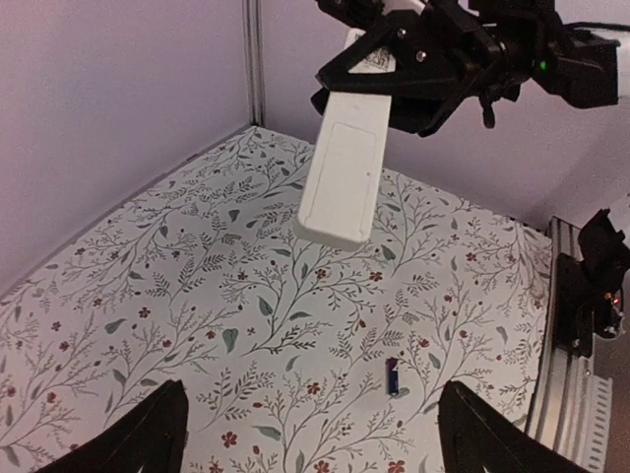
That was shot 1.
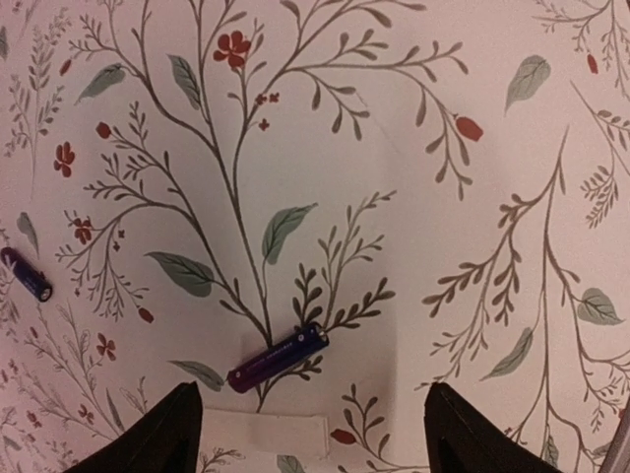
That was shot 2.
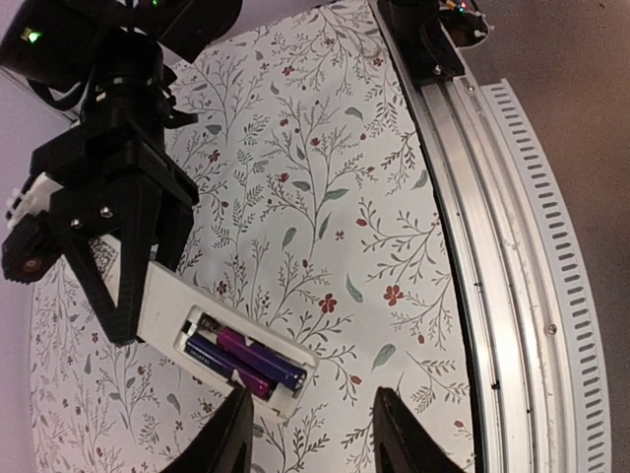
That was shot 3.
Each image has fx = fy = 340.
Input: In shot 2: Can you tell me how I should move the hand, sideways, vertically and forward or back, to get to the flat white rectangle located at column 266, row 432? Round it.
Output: left: 2 cm, down: 5 cm and forward: 2 cm
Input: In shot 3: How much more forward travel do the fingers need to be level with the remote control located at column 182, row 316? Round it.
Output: 5 cm
